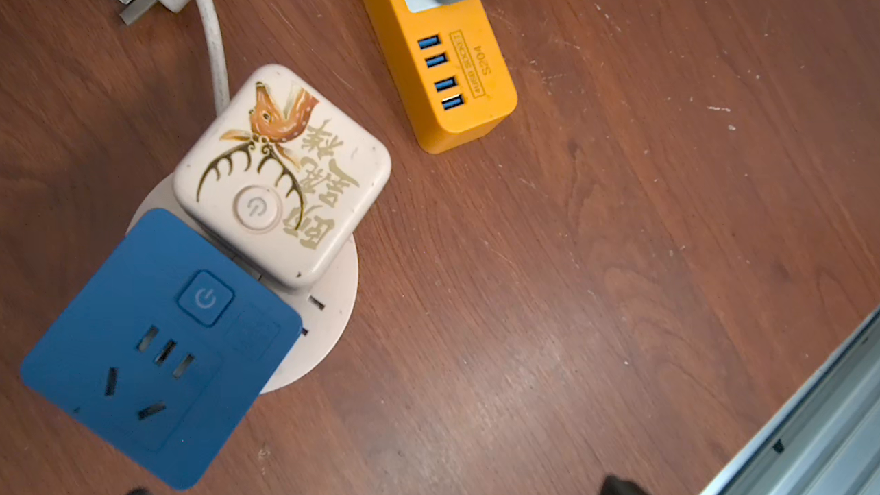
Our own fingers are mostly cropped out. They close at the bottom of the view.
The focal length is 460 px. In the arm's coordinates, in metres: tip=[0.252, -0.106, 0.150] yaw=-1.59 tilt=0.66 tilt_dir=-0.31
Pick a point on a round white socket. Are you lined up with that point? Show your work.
Round white socket: at (329, 312)
Spot straight below the gripper: (328, 384)
Error right in the picture ≈ -0.003 m
Error up in the picture ≈ 0.033 m
Picture right, in the arm's axes = (cos(yaw), sin(yaw)) = (cos(-1.59), sin(-1.59)) = (-0.019, -1.000)
Picture up, in the arm's axes = (-sin(yaw), cos(yaw)) = (1.000, -0.019)
Move = error right × picture right + error up × picture up = -0.003 × (-0.019, -1.000) + 0.033 × (1.000, -0.019) = (0.033, 0.002) m
New position = tip + move = (0.252, -0.106) + (0.033, 0.002) = (0.285, -0.104) m
Length of the move = √(0.033² + 0.002²) = 0.033 m
Lined up (within 0.02 m)? 0.033 ≥ 0.02, so no
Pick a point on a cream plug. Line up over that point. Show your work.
Cream plug: at (284, 171)
Spot straight below the gripper: (328, 384)
Error right in the picture ≈ -0.024 m
Error up in the picture ≈ 0.077 m
Picture right, in the arm's axes = (cos(yaw), sin(yaw)) = (cos(-1.59), sin(-1.59)) = (-0.019, -1.000)
Picture up, in the arm's axes = (-sin(yaw), cos(yaw)) = (1.000, -0.019)
Move = error right × picture right + error up × picture up = -0.024 × (-0.019, -1.000) + 0.077 × (1.000, -0.019) = (0.077, 0.023) m
New position = tip + move = (0.252, -0.106) + (0.077, 0.023) = (0.329, -0.083) m
Length of the move = √(0.077² + 0.023²) = 0.080 m
Lined up to begin with (within 0.02 m)? 0.080 ≥ 0.02, so no
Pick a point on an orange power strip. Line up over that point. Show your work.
Orange power strip: at (451, 49)
Spot straight below the gripper: (328, 384)
Error right in the picture ≈ 0.057 m
Error up in the picture ≈ 0.159 m
Picture right, in the arm's axes = (cos(yaw), sin(yaw)) = (cos(-1.59), sin(-1.59)) = (-0.019, -1.000)
Picture up, in the arm's axes = (-sin(yaw), cos(yaw)) = (1.000, -0.019)
Move = error right × picture right + error up × picture up = 0.057 × (-0.019, -1.000) + 0.159 × (1.000, -0.019) = (0.158, -0.060) m
New position = tip + move = (0.252, -0.106) + (0.158, -0.060) = (0.410, -0.166) m
Length of the move = √(0.158² + (-0.060)²) = 0.169 m
Lined up to begin with (within 0.02 m)? 0.169 ≥ 0.02, so no
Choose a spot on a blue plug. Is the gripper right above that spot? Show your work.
Blue plug: at (158, 349)
Spot straight below the gripper: (328, 384)
Error right in the picture ≈ -0.058 m
Error up in the picture ≈ 0.024 m
Picture right, in the arm's axes = (cos(yaw), sin(yaw)) = (cos(-1.59), sin(-1.59)) = (-0.019, -1.000)
Picture up, in the arm's axes = (-sin(yaw), cos(yaw)) = (1.000, -0.019)
Move = error right × picture right + error up × picture up = -0.058 × (-0.019, -1.000) + 0.024 × (1.000, -0.019) = (0.025, 0.058) m
New position = tip + move = (0.252, -0.106) + (0.025, 0.058) = (0.277, -0.048) m
Length of the move = √(0.025² + 0.058²) = 0.063 m
Lined up (within 0.02 m)? 0.063 ≥ 0.02, so no
